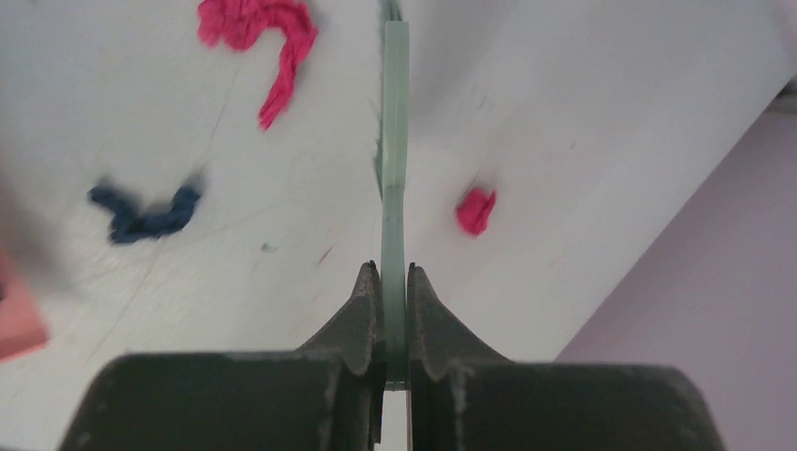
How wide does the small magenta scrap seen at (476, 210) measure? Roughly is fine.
Approximately 3cm
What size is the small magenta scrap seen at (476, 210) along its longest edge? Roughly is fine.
Approximately 4cm
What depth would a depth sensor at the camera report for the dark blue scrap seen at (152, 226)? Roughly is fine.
Approximately 29cm
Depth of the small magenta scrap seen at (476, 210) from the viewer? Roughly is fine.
Approximately 35cm
